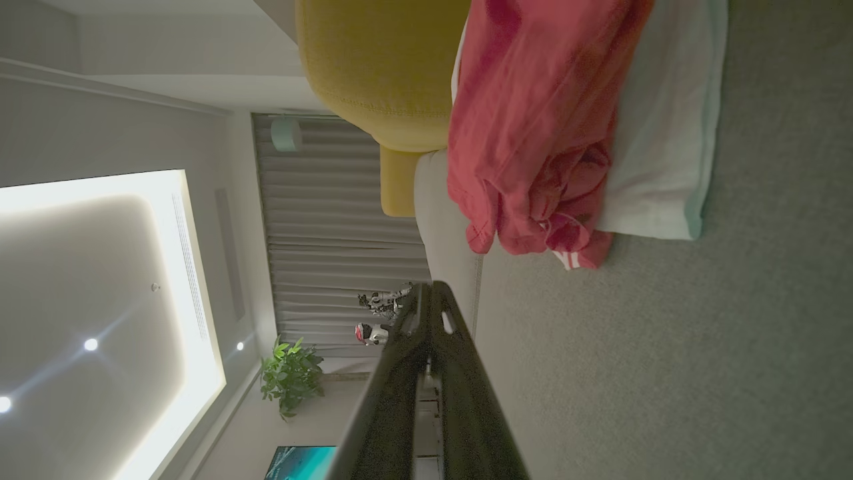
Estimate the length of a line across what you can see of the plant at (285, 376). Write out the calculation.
True size ≈ 69.7 cm
Endpoints: (262, 393), (316, 355)
Size in the image = √((316 − 262)² + (393 − 355)²) = 66 px
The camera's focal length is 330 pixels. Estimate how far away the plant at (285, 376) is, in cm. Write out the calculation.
Distance from the camera = focal length × true size ÷ size in the image = 330 × 69.7 ÷ 66 = 348.5 cm
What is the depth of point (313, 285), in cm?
416.2
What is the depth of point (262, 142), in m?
3.622
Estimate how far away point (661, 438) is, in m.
0.150
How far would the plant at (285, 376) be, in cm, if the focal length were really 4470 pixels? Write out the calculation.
Distance from the camera = focal length × true size ÷ size in the image = 4470 × 69.7 ÷ 66 = 4720.6 cm
